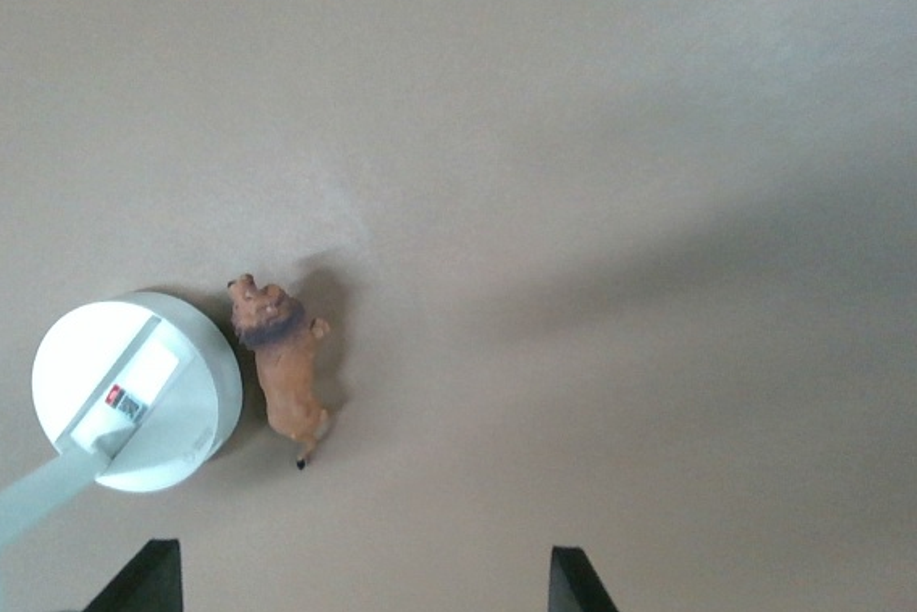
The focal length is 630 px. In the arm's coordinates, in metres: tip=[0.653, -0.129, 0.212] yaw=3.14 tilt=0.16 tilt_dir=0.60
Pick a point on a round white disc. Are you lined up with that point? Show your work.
Round white disc: at (136, 391)
Going straight down, the gripper lands at: (435, 384)
Error right in the picture ≈ -0.175 m
Error up in the picture ≈ 0.000 m
Picture right, in the arm's axes = (cos(yaw), sin(yaw)) = (cos(3.14), sin(3.14)) = (-1.000, 0.002)
Picture up, in the arm's axes = (-sin(yaw), cos(yaw)) = (-0.002, -1.000)
Move = error right · picture right + error up · picture up = -0.175 · (-1.000, 0.002) + 0.000 · (-0.002, -1.000) = (0.175, 0.000) m
New position = tip + move = (0.653, -0.129) + (0.175, 0.000) = (0.828, -0.129) m
Length of the move = √(0.175² + 0.000²) = 0.175 m
Lined up (within 0.02 m)? 0.175 ≥ 0.02, so no
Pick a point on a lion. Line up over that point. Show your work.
Lion: at (284, 367)
Going straight down, the gripper lands at: (435, 384)
Error right in the picture ≈ -0.072 m
Error up in the picture ≈ 0.022 m
Picture right, in the arm's axes = (cos(yaw), sin(yaw)) = (cos(3.14), sin(3.14)) = (-1.000, 0.002)
Picture up, in the arm's axes = (-sin(yaw), cos(yaw)) = (-0.002, -1.000)
Move = error right · picture right + error up · picture up = -0.072 · (-1.000, 0.002) + 0.022 · (-0.002, -1.000) = (0.072, -0.022) m
New position = tip + move = (0.653, -0.129) + (0.072, -0.022) = (0.725, -0.151) m
Length of the move = √(0.072² + (-0.022)²) = 0.075 m
Lined up before the move (within 0.02 m)? 0.075 ≥ 0.02, so no
